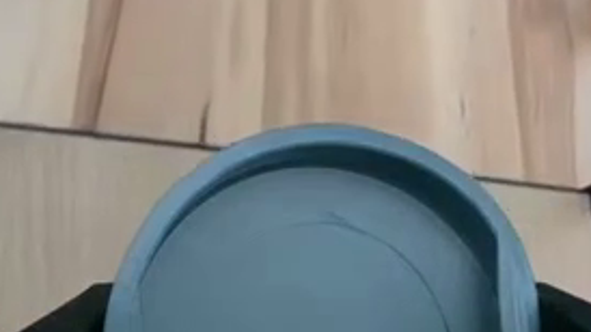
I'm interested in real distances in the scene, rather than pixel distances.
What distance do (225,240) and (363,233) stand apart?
0.021 m

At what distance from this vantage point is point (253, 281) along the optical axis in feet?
0.340

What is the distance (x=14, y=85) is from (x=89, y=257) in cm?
9.0

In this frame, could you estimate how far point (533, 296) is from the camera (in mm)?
100

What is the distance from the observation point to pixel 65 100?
248 mm

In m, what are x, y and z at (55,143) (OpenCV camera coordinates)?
(-0.068, -0.006, 0.193)

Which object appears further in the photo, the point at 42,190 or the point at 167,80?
the point at 167,80

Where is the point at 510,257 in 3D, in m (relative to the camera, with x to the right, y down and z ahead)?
(0.032, 0.014, 0.105)

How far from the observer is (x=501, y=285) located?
0.103 m

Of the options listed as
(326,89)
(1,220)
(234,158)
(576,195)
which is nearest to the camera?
(234,158)

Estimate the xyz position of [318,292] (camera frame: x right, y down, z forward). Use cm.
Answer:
(0.3, 1.9, 10.5)

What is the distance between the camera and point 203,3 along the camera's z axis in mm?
281

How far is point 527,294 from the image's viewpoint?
0.101 metres

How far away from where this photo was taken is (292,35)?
28.8 centimetres

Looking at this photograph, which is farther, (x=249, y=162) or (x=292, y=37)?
(x=292, y=37)

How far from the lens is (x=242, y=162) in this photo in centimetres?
10.3

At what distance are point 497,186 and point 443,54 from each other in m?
0.091

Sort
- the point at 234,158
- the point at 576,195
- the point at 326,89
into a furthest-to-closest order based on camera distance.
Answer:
1. the point at 326,89
2. the point at 576,195
3. the point at 234,158

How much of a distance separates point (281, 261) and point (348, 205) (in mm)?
14

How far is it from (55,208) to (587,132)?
0.236 meters

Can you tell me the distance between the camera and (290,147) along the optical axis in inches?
4.13

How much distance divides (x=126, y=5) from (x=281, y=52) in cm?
6.4
